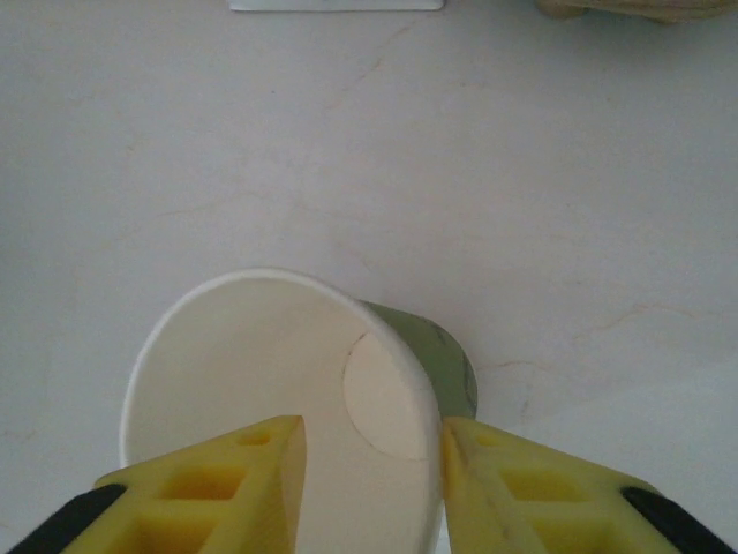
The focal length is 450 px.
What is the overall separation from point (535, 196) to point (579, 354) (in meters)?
0.072

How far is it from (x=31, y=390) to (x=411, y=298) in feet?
0.734

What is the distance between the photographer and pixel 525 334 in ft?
0.654

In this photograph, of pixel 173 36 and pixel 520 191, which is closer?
pixel 520 191

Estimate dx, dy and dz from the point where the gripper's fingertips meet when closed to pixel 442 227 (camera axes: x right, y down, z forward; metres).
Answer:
(0.034, -0.056, 0.116)

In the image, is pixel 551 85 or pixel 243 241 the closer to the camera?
pixel 551 85

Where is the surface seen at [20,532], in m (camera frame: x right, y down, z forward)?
(-0.194, 0.143, 0.252)

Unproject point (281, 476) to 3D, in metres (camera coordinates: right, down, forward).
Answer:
(-0.014, 0.033, 0.075)

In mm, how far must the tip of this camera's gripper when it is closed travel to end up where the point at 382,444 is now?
103

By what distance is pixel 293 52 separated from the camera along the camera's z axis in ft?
0.765

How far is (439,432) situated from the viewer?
91mm

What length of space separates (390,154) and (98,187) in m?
0.168

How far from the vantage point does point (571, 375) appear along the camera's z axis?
19.4 centimetres

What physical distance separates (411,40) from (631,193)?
0.124 metres

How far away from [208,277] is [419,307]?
0.364ft

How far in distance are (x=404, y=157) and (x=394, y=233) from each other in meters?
0.037

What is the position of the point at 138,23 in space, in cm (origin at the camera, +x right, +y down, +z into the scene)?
(-13.0, -14.4, 25.6)

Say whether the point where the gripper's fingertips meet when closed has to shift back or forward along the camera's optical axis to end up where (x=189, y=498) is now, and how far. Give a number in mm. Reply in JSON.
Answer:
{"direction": "back", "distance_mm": 22}

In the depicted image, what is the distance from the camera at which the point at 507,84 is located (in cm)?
20.8

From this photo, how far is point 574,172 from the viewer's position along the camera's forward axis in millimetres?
199

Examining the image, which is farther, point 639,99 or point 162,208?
point 162,208

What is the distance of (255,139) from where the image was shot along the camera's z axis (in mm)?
235

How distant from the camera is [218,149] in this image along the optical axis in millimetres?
239

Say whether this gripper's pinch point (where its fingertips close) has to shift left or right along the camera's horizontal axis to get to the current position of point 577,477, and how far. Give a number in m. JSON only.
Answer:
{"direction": "right", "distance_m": 0.030}

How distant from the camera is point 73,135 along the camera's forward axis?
0.857 feet

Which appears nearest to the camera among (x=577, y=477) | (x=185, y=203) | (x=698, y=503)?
(x=577, y=477)

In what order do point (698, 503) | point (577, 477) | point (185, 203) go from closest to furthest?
1. point (577, 477)
2. point (698, 503)
3. point (185, 203)
